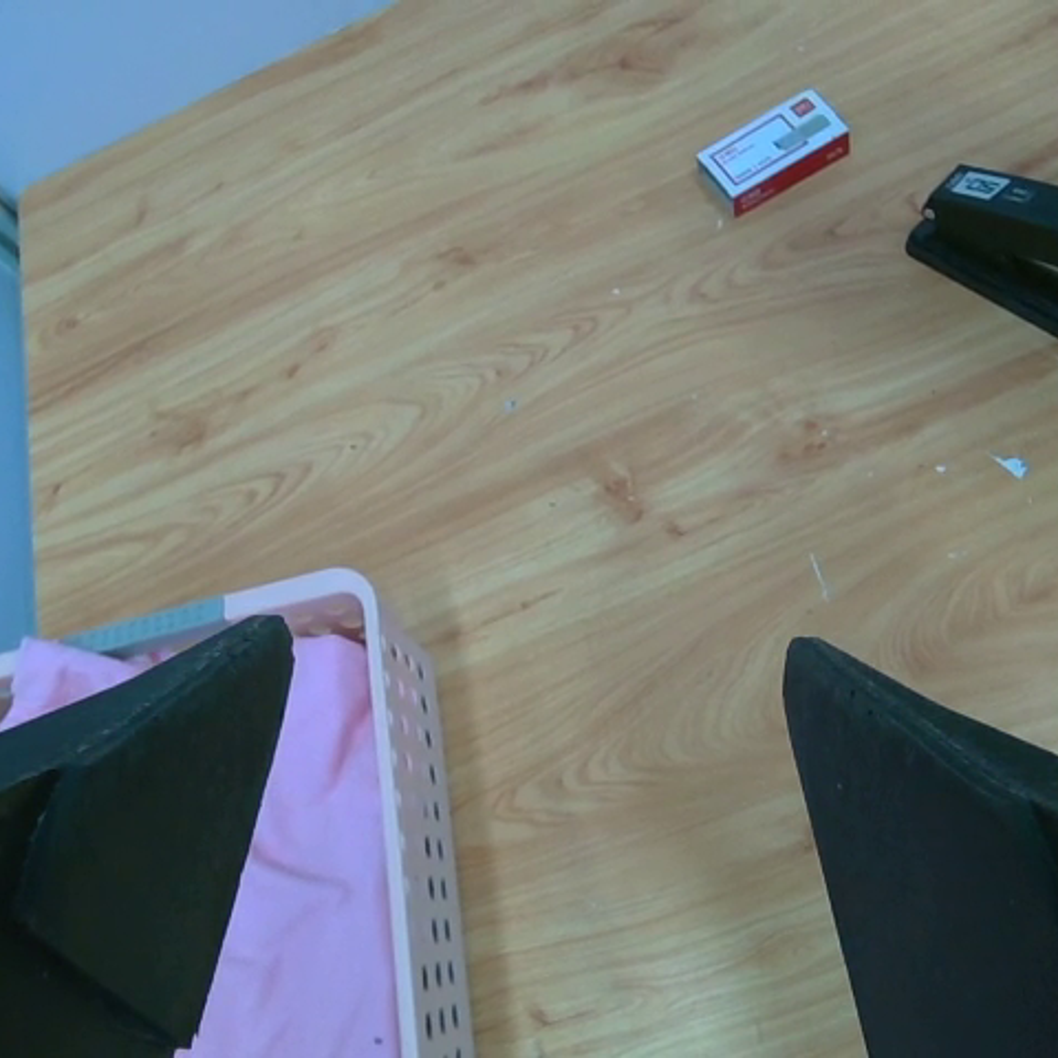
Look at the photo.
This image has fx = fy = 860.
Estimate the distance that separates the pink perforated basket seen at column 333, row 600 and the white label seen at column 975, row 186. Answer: 0.329 m
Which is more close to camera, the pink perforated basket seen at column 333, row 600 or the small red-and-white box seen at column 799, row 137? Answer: The pink perforated basket
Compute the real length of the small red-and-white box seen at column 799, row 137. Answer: 0.070 m
